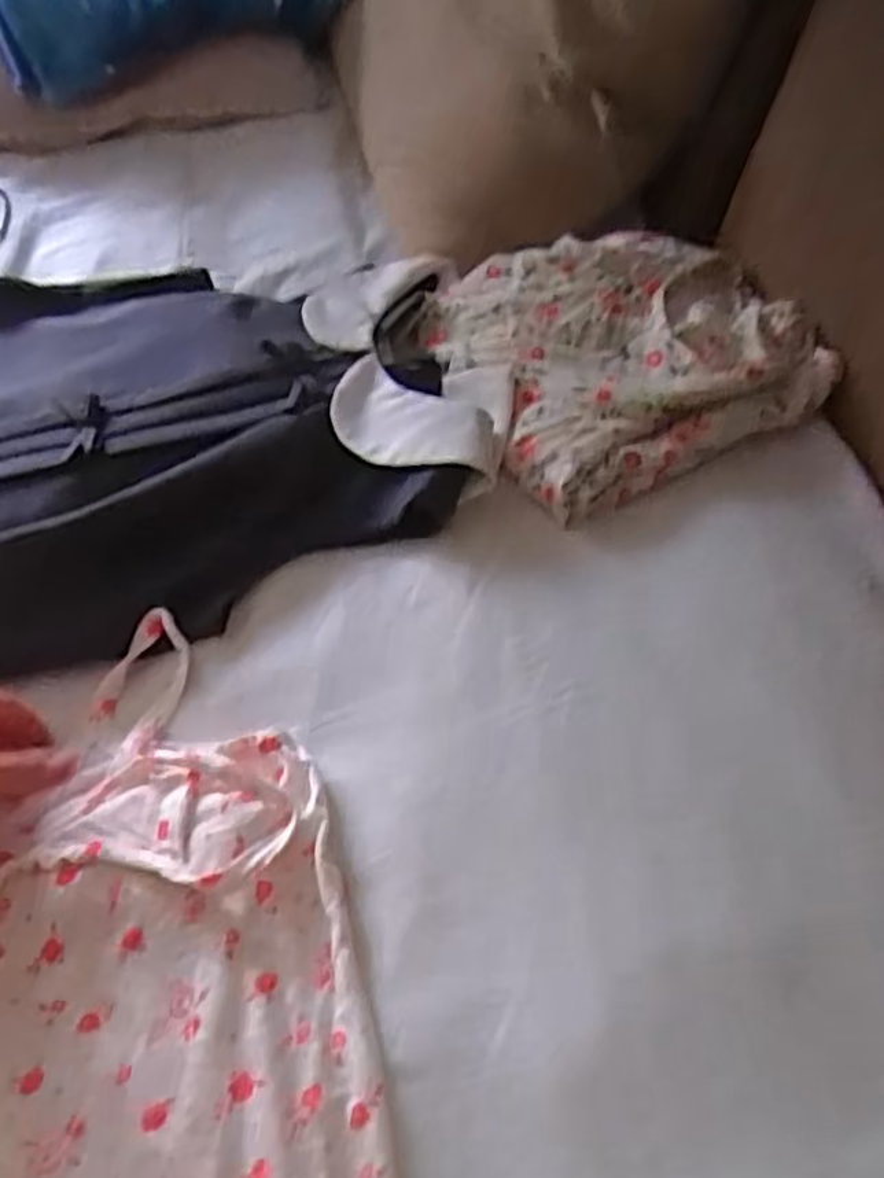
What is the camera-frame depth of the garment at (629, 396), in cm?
65.1
